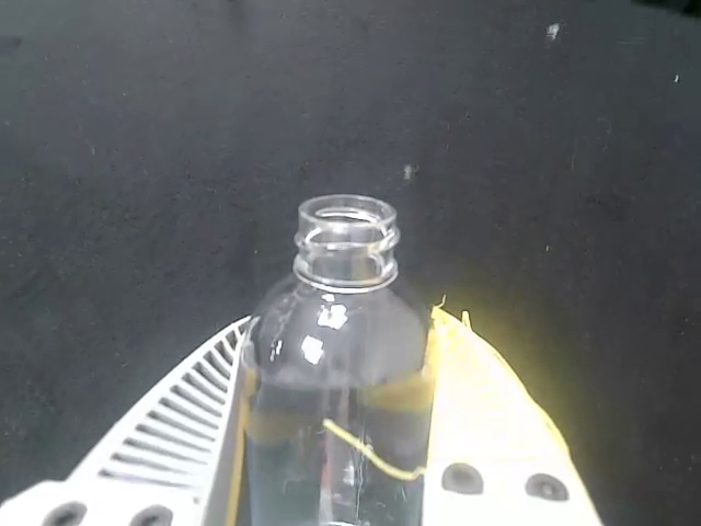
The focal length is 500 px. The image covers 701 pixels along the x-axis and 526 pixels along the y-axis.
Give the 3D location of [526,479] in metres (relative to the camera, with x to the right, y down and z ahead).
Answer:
(0.029, 0.034, 0.077)

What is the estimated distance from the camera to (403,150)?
0.279 m

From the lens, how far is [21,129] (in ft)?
0.991

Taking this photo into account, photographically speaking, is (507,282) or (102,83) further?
(102,83)

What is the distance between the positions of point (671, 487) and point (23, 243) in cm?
29.0

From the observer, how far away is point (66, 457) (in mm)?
181

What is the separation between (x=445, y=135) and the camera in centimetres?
28.7

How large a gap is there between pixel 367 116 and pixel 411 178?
5.6cm

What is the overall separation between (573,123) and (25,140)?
0.322 metres

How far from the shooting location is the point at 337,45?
345 millimetres

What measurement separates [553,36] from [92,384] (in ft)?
1.148

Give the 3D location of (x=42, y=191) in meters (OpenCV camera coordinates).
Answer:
(-0.158, -0.035, 0.268)

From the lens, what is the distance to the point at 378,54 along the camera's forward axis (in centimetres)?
33.7

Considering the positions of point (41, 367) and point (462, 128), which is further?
point (462, 128)

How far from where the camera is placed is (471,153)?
27.7 cm

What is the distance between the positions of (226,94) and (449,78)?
0.469 ft

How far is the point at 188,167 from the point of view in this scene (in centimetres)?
27.7

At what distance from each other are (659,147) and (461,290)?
15.4 cm

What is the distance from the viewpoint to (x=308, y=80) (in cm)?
32.3

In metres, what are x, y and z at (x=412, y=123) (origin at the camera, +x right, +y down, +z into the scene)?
(0.045, -0.079, 0.293)
